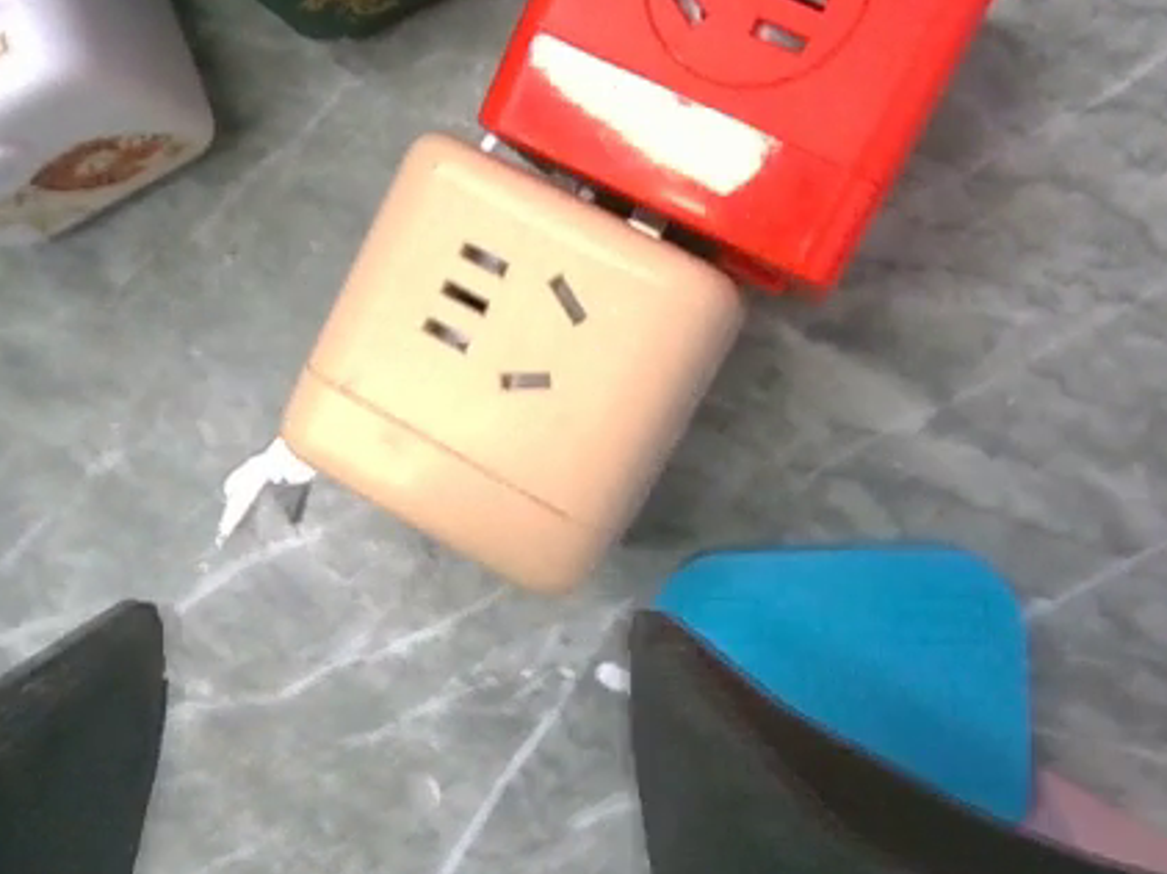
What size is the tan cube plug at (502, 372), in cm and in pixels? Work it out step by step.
True span ~ 5.6 cm
Edge pixels: (418, 530), (591, 209)
Span in the image = sqrt((591 - 418)**2 + (530 - 209)**2) = 365 px
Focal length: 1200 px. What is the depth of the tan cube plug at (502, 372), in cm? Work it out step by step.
Distance = focal length * true span / span in the image = 1200 * 5.6 / 365 = 18.4 cm
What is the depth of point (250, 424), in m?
0.259
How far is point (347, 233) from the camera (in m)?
0.249
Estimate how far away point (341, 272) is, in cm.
25.0
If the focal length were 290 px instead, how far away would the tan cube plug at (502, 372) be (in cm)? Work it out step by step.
Distance = focal length * true span / span in the image = 290 * 5.6 / 365 = 4.4 cm
